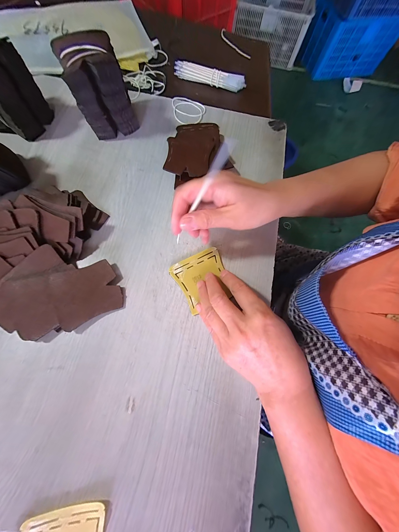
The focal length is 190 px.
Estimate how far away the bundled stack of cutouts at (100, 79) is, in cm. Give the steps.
Endpoints: (77, 31), (115, 138)
True span ≈ 17.8 cm
Apparent span = √((115 − 77)² + (138 − 31)²) = 114 px
Distance = focal length × true span ÷ apparent span = 190 × 17.8 ÷ 114 = 29.7 cm
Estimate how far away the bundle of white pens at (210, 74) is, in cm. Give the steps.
Endpoints: (173, 67), (246, 86)
True span ≈ 14.9 cm
Apparent span = √((246 − 173)² + (86 − 67)²) = 75 px
Distance = focal length × true span ÷ apparent span = 190 × 14.9 ÷ 75 = 37.7 cm
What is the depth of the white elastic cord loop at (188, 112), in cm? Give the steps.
Endpoints: (173, 111), (205, 111)
True span ≈ 6.3 cm
Apparent span = 205 − 173 = 32 px
Distance = focal length × true span ÷ apparent span = 190 × 6.3 ÷ 32 = 37.4 cm
